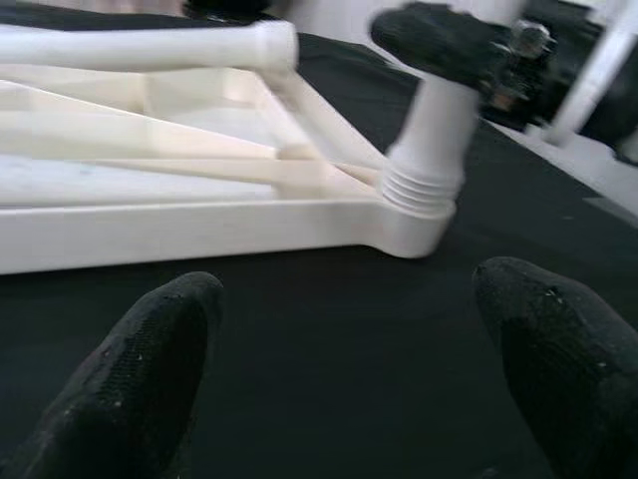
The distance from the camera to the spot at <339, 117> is 15.2 inches.
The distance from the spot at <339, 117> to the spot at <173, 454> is 13.9 inches.
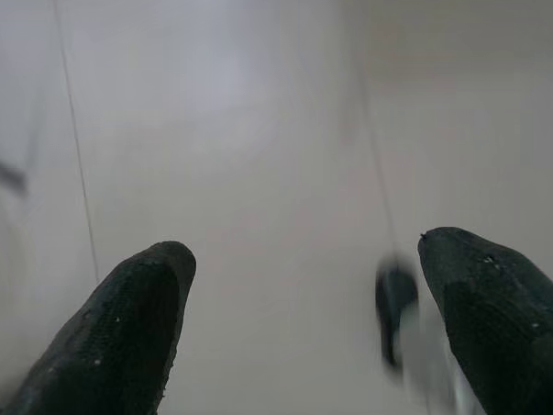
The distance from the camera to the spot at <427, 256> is 3.7 inches.
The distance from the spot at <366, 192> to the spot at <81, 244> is 20.8 inches.
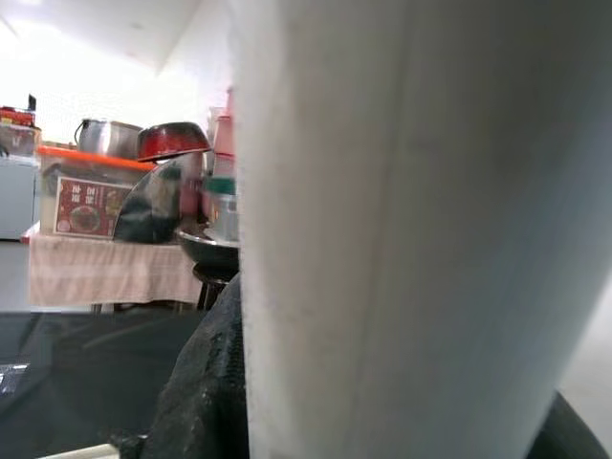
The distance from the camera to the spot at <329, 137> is 4.0 inches.
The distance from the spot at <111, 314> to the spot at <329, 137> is 28.0 inches.
